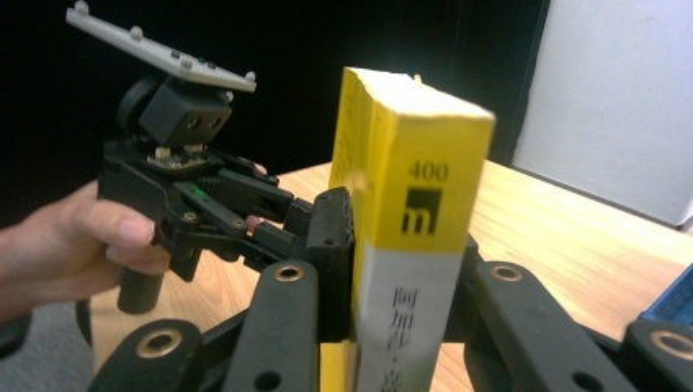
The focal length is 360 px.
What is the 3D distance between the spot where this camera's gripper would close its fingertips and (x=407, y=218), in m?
0.056

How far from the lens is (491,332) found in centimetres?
6.2

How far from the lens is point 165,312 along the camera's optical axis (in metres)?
0.315

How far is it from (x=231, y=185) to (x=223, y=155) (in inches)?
1.10

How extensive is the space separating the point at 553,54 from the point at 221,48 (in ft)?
5.021

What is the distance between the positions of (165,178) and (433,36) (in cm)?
154.9

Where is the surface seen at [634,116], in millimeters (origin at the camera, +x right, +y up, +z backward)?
(1235, 336, -1505)

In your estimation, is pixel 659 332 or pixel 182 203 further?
pixel 182 203

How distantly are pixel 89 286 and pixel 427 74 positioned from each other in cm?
156.8

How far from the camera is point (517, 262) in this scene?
1.246 feet

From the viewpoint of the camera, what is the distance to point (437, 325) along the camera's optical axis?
6.6 centimetres

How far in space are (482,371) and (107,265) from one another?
23.1cm

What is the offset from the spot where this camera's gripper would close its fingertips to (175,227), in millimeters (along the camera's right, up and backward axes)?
(-86, -8, -48)

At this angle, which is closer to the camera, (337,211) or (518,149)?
(337,211)

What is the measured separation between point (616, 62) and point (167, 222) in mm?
1920

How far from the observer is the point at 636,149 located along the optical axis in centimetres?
153.2

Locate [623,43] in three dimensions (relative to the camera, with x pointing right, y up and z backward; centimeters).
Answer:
(116.0, 63.6, -147.2)

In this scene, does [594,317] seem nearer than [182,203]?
No

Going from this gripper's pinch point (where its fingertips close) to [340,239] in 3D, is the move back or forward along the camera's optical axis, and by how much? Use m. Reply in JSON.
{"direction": "back", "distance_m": 0.036}

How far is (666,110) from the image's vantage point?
1.420 metres

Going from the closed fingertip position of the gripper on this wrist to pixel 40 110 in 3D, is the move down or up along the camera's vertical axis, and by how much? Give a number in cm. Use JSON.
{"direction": "up", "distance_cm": 20.5}

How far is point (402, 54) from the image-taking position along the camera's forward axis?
155.9 cm

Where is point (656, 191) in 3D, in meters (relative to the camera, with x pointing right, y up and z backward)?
(1.341, 0.015, -1.522)

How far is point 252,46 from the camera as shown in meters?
1.147

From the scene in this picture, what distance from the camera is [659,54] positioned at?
4.577ft

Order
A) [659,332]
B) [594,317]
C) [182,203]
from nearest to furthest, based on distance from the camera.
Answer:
[659,332] → [182,203] → [594,317]

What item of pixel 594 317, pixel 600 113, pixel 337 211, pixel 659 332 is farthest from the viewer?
pixel 600 113
